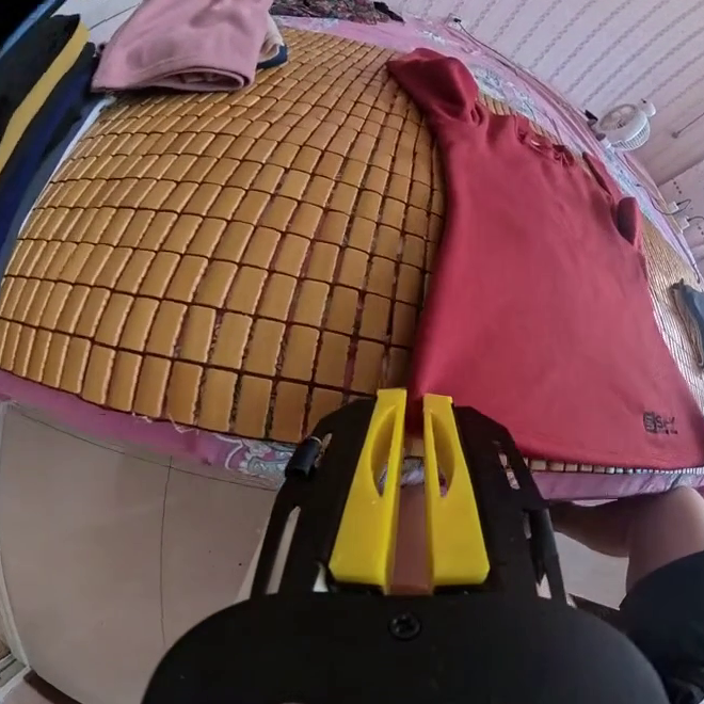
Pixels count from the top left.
Figure out whether point (182, 253) or point (397, 224) is nearer the camera.
Answer: The nearer one is point (182, 253).
What is the depth value of point (223, 293), in metres?
Answer: 0.267 meters, roughly.
Give me the direct distance from point (492, 302) to point (223, 293). (Unit: metres)
Answer: Best guess: 0.275 meters.
